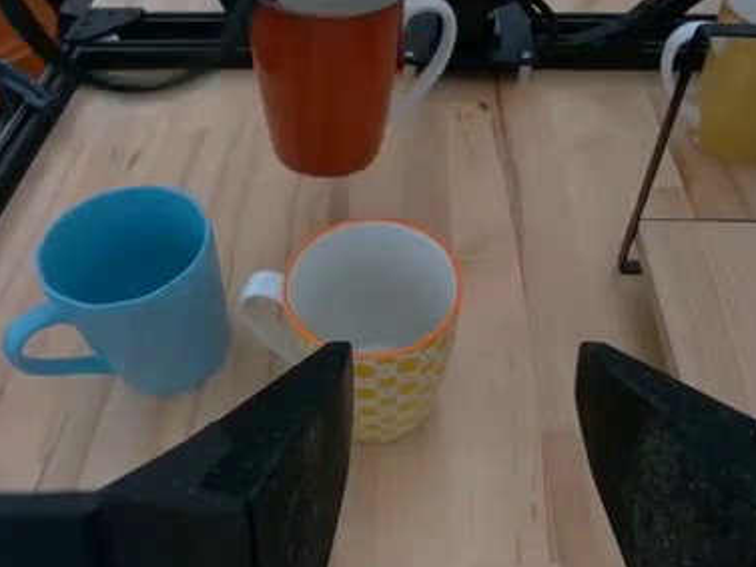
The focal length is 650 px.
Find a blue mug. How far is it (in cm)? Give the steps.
Location: (129, 267)
Endpoints: (110, 373), (142, 187)
Size in pixels = sqrt((142 - 110)^2 + (373 - 187)^2) = 189 px
True size ≈ 10.5 cm
Depth = focal length * true size / size in pixels = 650 * 10.5 / 189 = 36.1 cm
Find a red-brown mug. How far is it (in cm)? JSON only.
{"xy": [329, 27], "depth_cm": 34.6}
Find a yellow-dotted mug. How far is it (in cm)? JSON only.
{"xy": [365, 289], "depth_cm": 33.7}
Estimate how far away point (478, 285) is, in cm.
44.5
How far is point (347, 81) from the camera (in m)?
0.376
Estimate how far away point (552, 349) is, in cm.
41.1
